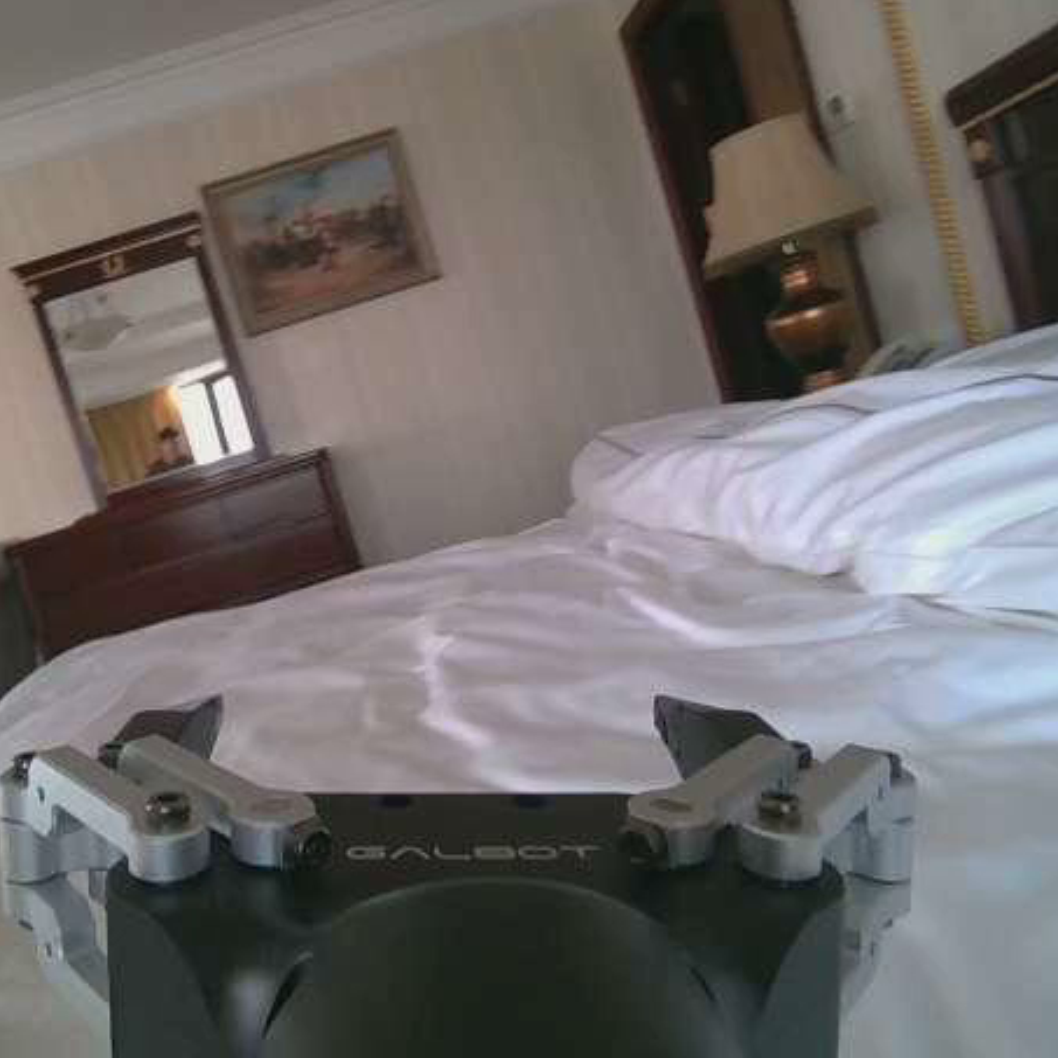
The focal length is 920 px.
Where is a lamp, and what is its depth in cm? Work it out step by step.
Pixel: (776, 192)
Edges: (715, 145), (849, 318)
Span in the image = √((849 − 715)² + (318 − 145)²) = 219 px
Actual span ≈ 56.3 cm
Distance = focal length × actual span ÷ span in the image = 920 × 56.3 ÷ 219 = 236.5 cm
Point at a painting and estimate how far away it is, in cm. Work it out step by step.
Pixel: (321, 230)
Edges: (222, 263), (416, 202)
Span in the image = √((416 − 222)² + (263 − 202)²) = 203 px
Actual span ≈ 77.9 cm
Distance = focal length × actual span ÷ span in the image = 920 × 77.9 ÷ 203 = 353.0 cm
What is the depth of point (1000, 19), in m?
1.756
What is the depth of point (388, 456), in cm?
357.5
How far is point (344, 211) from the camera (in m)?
3.506
